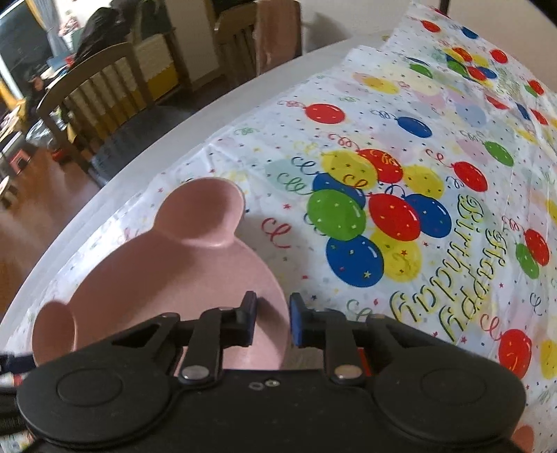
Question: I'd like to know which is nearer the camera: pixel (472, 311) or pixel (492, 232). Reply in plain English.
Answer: Pixel (472, 311), it seems.

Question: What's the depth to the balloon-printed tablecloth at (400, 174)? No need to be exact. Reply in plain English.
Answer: Roughly 9 inches from the viewpoint.

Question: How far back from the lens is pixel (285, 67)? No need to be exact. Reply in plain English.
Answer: 14 inches or so.

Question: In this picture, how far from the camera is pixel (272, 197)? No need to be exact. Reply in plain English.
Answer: Estimated at 9 inches.

